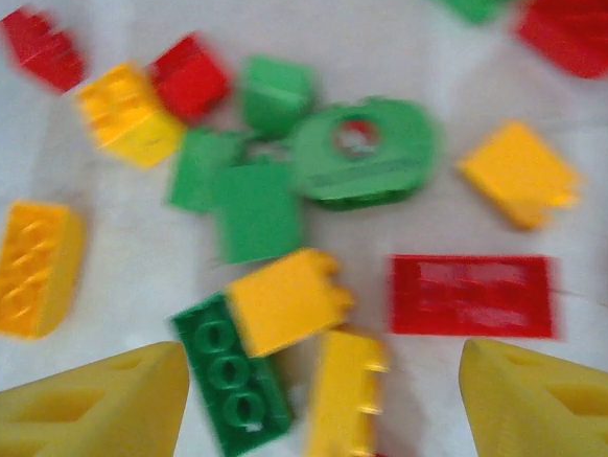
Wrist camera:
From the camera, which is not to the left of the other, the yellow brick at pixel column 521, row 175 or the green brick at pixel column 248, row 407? the yellow brick
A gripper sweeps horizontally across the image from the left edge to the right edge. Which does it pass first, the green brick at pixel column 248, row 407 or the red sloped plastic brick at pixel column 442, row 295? the green brick
